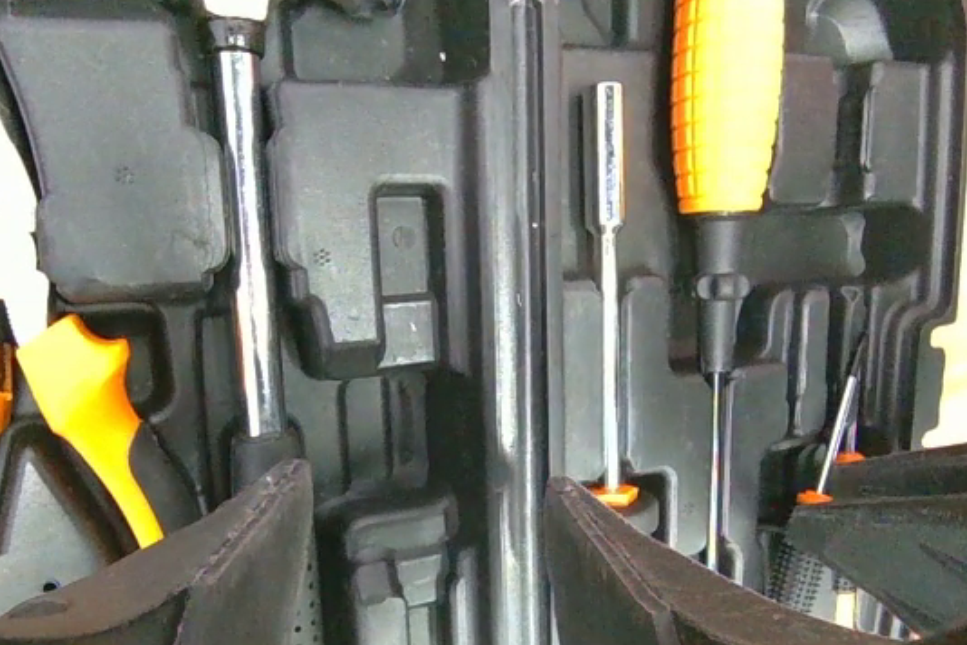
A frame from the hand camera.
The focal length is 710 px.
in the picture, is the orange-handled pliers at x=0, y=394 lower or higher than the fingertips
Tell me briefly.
The orange-handled pliers at x=0, y=394 is higher in the picture.
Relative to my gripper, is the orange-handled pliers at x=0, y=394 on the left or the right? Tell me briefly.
The orange-handled pliers at x=0, y=394 is positioned to the gripper's left.
